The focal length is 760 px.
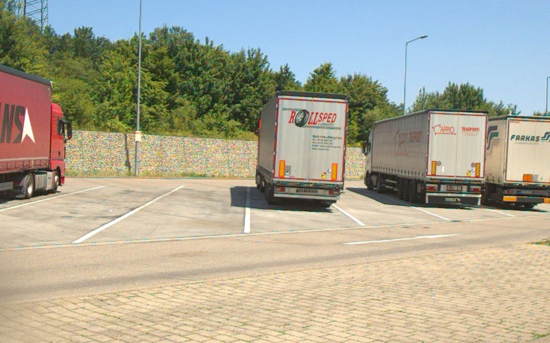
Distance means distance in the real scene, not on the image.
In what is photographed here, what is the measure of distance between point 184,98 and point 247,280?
4759 centimetres

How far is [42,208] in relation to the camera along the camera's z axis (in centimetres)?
2257

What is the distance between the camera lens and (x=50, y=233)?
16.7 meters

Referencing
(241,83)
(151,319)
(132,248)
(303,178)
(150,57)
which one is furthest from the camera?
(241,83)

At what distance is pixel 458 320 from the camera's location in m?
7.46

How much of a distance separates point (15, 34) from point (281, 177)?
85.8ft

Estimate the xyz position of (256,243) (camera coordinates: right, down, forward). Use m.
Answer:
(-0.38, 1.44, 15.91)

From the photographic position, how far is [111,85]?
51.6 meters

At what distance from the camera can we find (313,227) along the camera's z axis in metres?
21.1

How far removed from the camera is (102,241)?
15855 mm

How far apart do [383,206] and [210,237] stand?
1432 centimetres

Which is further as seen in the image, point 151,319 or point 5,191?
point 5,191

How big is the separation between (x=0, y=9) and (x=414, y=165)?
1030 inches

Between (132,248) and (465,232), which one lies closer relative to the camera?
(132,248)

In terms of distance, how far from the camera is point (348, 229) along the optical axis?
2066cm

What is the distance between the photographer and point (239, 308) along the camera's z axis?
758cm

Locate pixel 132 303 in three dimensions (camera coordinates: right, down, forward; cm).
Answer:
(-146, 130, 775)

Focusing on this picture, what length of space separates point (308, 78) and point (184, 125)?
67.4 feet

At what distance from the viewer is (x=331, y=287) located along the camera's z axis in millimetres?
9118

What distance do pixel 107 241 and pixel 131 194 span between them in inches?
615

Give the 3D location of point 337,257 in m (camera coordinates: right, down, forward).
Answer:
(1.09, 1.43, 13.23)

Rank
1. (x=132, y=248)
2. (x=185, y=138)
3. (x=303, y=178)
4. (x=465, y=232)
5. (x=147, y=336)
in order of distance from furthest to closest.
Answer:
(x=185, y=138), (x=303, y=178), (x=465, y=232), (x=132, y=248), (x=147, y=336)

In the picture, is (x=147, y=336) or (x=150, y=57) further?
(x=150, y=57)
